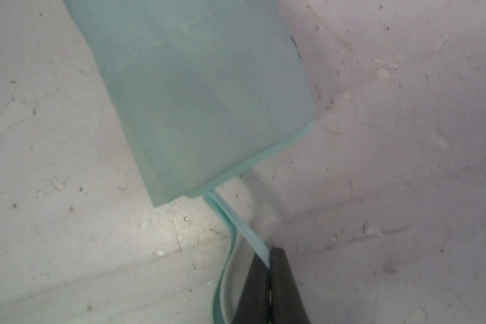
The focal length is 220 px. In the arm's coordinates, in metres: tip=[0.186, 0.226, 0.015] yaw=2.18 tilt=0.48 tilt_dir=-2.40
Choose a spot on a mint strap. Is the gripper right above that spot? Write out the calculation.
Mint strap: at (250, 232)
Going straight down, the gripper lands at: (270, 259)
Offset right in the image ≈ -0.009 m
Offset up in the image ≈ 0.011 m
Image right, in the arm's axes = (cos(yaw), sin(yaw)) = (cos(2.18), sin(2.18)) = (-0.572, 0.820)
Image up, in the arm's axes = (-sin(yaw), cos(yaw)) = (-0.820, -0.572)
Move = offset right · image right + offset up · image up = -0.009 · (-0.572, 0.820) + 0.011 · (-0.820, -0.572) = (-0.004, -0.014) m
Goal = tip + move = (0.186, 0.226) + (-0.004, -0.014) = (0.182, 0.212) m
Distance to move = √((-0.004)² + (-0.014)²) = 0.015 m
Lined up (within 0.02 m)? 0.015 < 0.02, so yes
